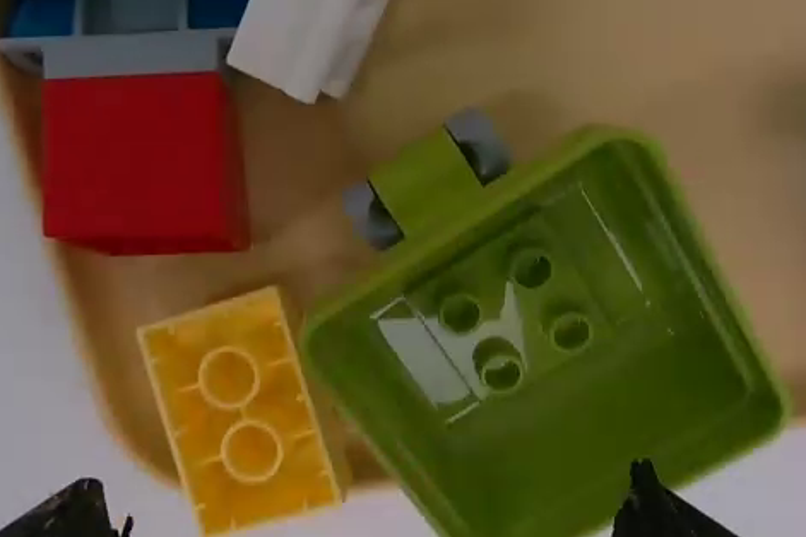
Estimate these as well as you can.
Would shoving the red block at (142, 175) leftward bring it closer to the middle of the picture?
No.
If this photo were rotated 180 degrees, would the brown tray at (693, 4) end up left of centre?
Yes.
